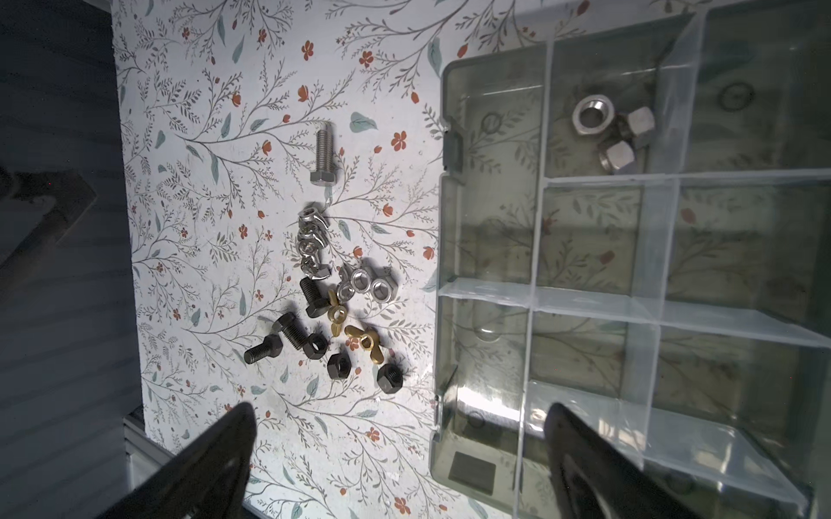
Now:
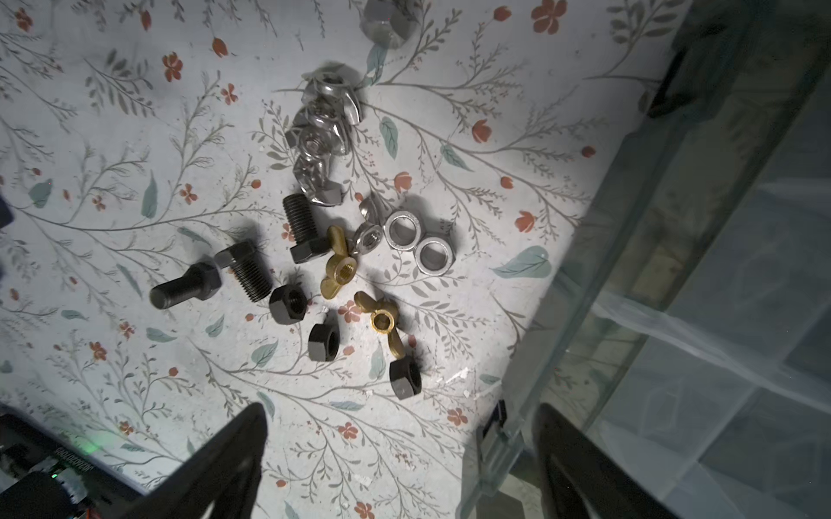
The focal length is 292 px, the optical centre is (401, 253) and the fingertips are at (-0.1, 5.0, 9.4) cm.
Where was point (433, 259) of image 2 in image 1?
[379, 293]
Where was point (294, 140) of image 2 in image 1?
[298, 248]
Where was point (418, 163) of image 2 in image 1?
[362, 239]
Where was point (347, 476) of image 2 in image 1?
[382, 475]
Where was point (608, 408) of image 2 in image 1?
[526, 367]
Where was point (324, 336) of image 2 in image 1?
[334, 361]
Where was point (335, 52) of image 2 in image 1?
[309, 197]
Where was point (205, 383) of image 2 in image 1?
[286, 418]
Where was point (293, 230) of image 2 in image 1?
[307, 298]
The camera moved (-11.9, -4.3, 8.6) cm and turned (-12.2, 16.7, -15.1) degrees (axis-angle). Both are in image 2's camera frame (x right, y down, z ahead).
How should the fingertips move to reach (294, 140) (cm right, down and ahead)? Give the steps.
Match in image 1: (298, 248)
Lens distortion: small
Without the rotation = (298, 248) rotated by (12.2, -16.7, 15.1) degrees = (197, 133)
Disparity in x = 197 - 294 = -97 px
Pixels from centre = 197 - 401 = -204 px
Depth = (focal length · move right - pixels from centre · move ahead) / disparity = (292 · (-11.9) - (-204) · 8.6) / (-97) = (-3474.8 - (-1754.4)) / (-97) = -1720.4 / (-97) = 17.7 cm
Right of the camera ≈ -6.5 cm
Down from the camera ≈ -6.4 cm
Offset = (right, down, depth) - fingertips = (-6.5, -6.4, 17.7) - (-0.1, 5.0, 9.4) = (-6.4, -11.4, 8.3) cm
Would closing now pinch that exact spot? no
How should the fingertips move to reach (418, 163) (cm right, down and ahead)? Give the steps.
Match in image 1: (362, 239)
Lens distortion: small
Without the rotation = (362, 239) rotated by (12.2, -16.7, 15.1) degrees = (281, 148)
Disparity in x = 281 - 418 = -137 px
Pixels from centre = 281 - 401 = -120 px
Depth = (focal length · move right - pixels from centre · move ahead) / disparity = (292 · (-11.9) - (-120) · 8.6) / (-137) = (-3474.8 - (-1032)) / (-137) = -2442.8 / (-137) = 17.8 cm
Right of the camera ≈ 1.0 cm
Down from the camera ≈ -5.1 cm
Offset = (right, down, depth) - fingertips = (1.0, -5.1, 17.8) - (-0.1, 5.0, 9.4) = (1.1, -10.1, 8.4) cm
Would closing now pinch that exact spot? no
